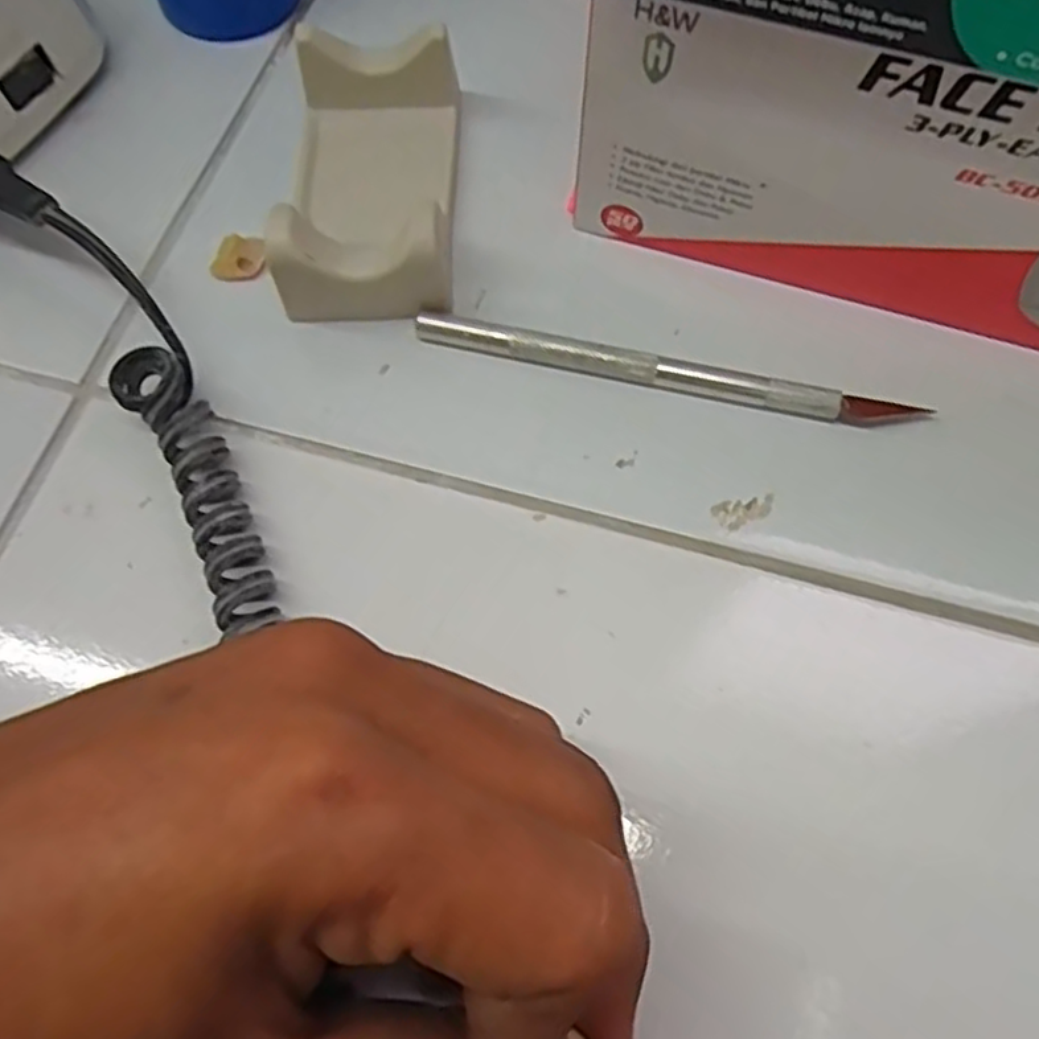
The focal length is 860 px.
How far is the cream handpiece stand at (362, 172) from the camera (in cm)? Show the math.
Opposite edges: (319, 29), (308, 321)
Actual size across the view ≈ 8.4 cm
Size in the image = sqrt((319 - 308)^2 + (321 - 29)^2) = 292 px
Distance from the camera = focal length * actual size / size in the image = 860 * 8.4 / 292 = 24.7 cm
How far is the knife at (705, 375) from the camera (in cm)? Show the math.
Opposite edges: (413, 323), (909, 421)
Actual size across the view ≈ 13.7 cm
Size in the image = sqrt((909 - 413)^2 + (421 - 323)^2) = 506 px
Distance from the camera = focal length * actual size / size in the image = 860 * 13.7 / 506 = 23.3 cm
